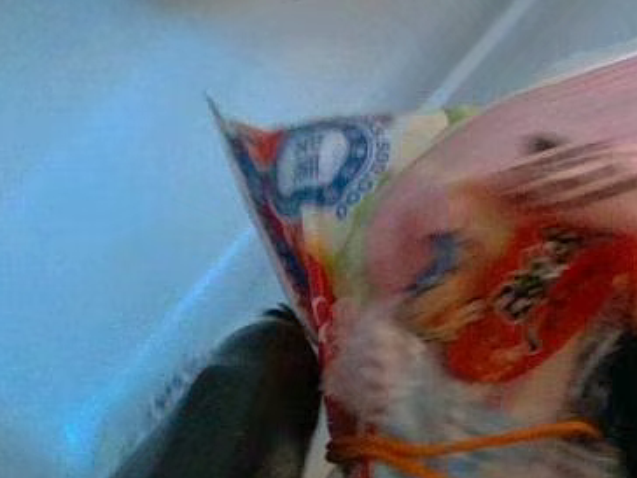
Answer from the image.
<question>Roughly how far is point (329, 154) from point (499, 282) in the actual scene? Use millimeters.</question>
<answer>25 mm or so.</answer>
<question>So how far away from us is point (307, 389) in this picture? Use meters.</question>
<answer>Approximately 0.083 m.</answer>
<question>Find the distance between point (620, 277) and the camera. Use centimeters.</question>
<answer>I'd estimate 8.3 cm.</answer>
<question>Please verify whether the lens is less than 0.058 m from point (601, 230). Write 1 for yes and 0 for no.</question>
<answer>0</answer>
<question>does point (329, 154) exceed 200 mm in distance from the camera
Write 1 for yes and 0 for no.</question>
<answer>0</answer>
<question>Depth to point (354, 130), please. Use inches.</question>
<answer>It's about 3.5 in away.</answer>
